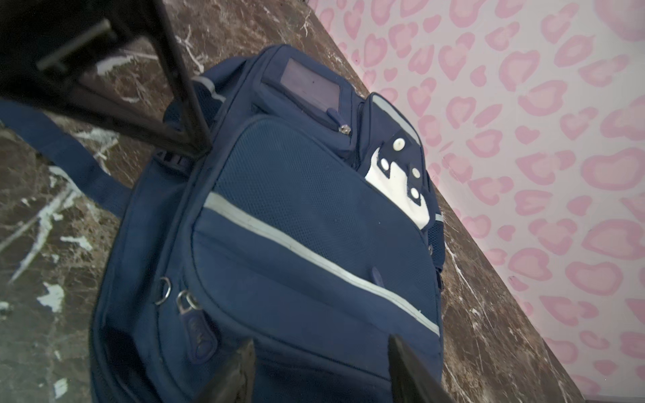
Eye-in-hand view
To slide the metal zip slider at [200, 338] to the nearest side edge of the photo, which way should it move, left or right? left
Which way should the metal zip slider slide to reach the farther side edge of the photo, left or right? right
